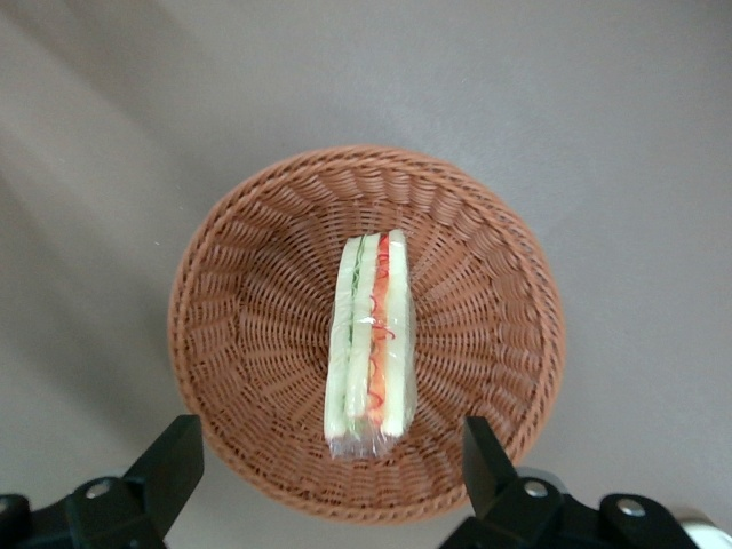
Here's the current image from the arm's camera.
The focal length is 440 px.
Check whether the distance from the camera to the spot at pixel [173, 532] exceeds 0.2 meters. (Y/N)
Y
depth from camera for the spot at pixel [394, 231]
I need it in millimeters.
326 millimeters.
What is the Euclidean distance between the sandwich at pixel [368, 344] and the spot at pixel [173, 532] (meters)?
The distance is about 0.325 meters.
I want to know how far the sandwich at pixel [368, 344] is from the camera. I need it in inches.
11.1 inches or so.
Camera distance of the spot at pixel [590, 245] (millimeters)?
354 millimeters from the camera.
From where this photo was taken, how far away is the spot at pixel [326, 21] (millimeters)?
I'd estimate 339 millimeters.
